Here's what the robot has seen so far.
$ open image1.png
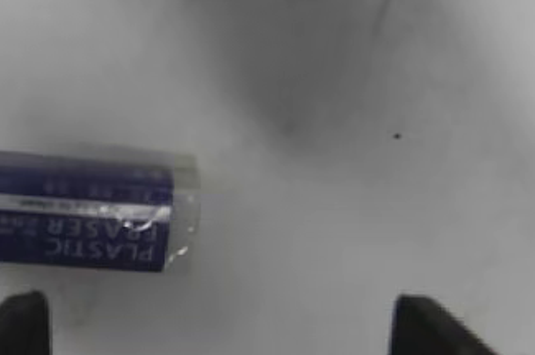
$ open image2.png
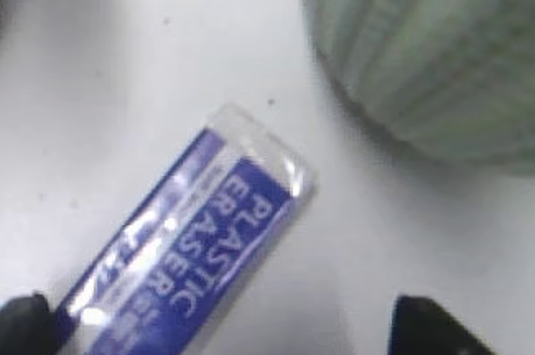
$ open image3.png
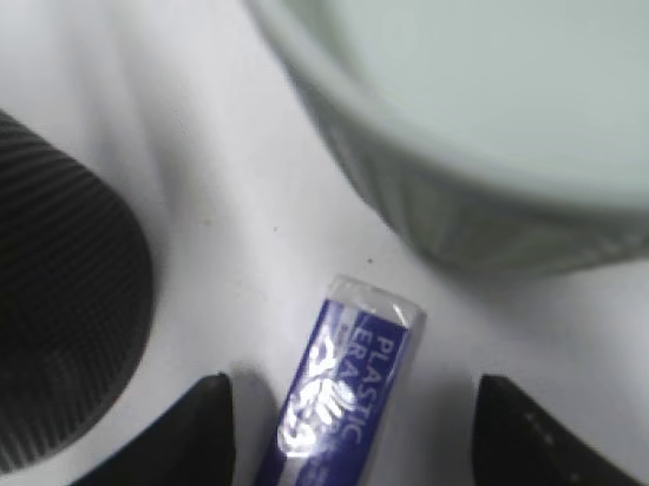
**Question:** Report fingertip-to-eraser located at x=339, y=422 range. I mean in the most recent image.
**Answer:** I'd put it at 0.4 centimeters.

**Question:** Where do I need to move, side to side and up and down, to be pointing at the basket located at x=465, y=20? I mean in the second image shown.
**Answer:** Move 1.9 centimeters to the right and 5.8 centimeters up to align with the basket located at x=465, y=20.

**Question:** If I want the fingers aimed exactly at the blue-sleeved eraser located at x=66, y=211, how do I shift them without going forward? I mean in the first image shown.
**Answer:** Move the gripper 3.0 centimeters to the left and 0.1 centimeters up.

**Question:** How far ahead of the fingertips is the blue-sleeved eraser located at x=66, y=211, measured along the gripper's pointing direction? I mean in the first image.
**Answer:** About 4.5 centimeters.

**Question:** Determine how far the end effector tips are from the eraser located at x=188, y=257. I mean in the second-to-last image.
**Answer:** Distance is 1.7 centimeters.

